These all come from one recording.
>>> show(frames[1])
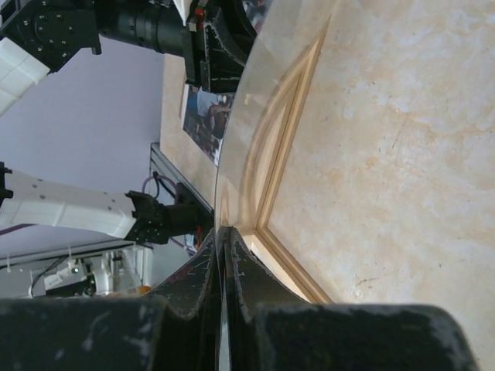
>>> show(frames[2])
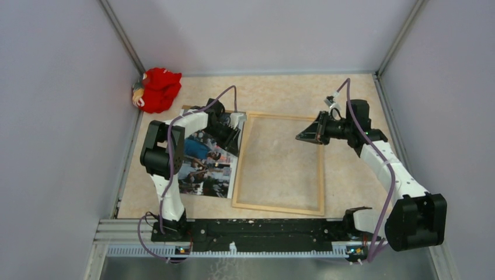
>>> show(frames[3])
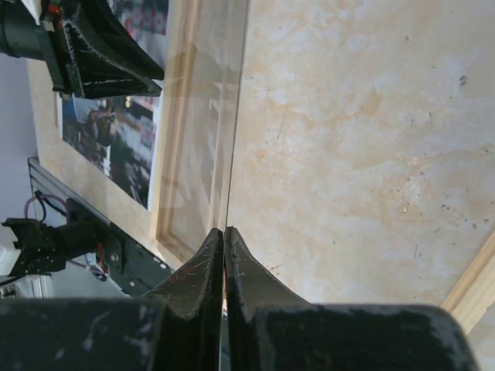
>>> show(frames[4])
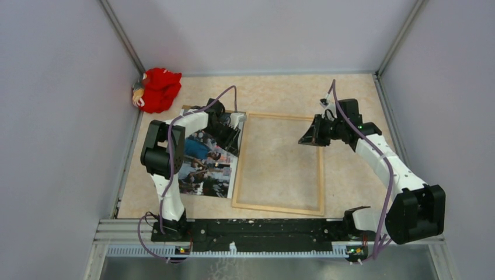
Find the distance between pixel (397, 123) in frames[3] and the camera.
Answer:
0.240 m
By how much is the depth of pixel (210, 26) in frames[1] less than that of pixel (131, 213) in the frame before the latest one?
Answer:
0.196 m
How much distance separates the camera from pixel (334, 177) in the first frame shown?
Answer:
0.360 m
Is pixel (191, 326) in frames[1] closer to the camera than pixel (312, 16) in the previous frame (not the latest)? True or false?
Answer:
true
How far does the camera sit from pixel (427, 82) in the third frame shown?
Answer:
0.223 m
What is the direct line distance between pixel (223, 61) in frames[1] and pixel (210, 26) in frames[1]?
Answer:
0.045 m
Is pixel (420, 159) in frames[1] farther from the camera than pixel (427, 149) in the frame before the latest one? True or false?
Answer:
true
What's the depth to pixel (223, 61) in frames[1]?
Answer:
0.350 m
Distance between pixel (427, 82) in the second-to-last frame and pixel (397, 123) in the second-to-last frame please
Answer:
0.032 m
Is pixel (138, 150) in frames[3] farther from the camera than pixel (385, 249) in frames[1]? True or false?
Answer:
true
